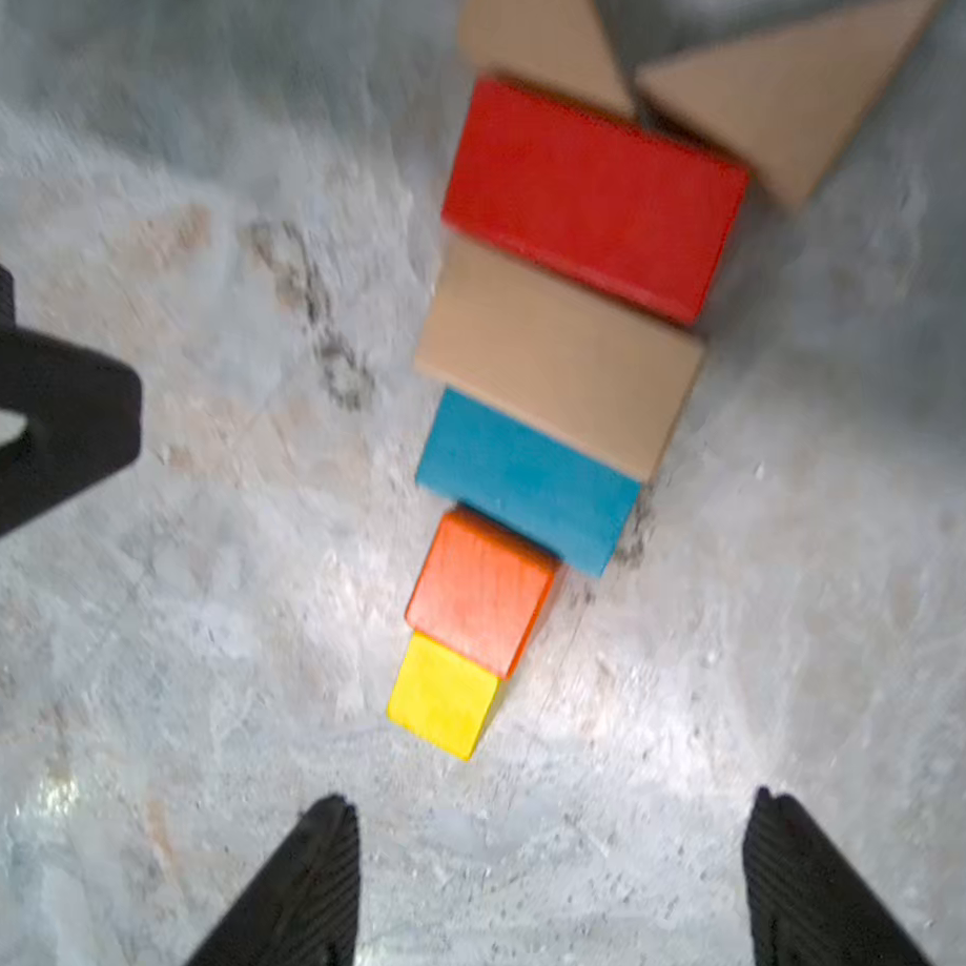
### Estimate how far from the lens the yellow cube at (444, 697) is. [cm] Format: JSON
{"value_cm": 17.8}

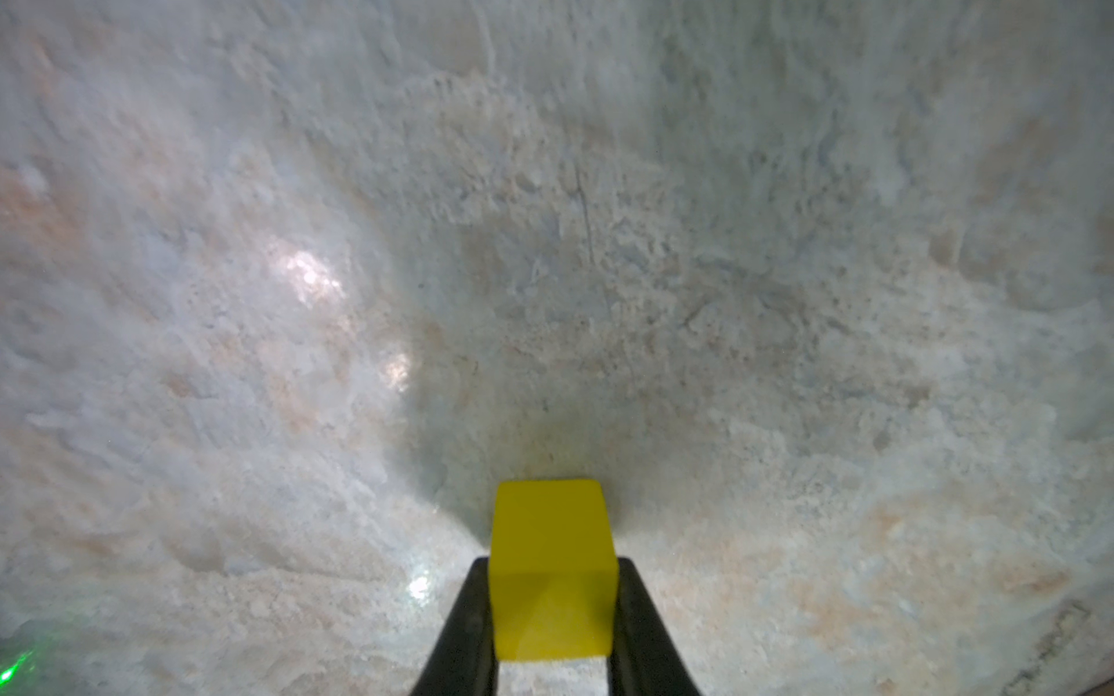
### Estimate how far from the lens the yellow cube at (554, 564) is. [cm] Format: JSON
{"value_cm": 7.6}

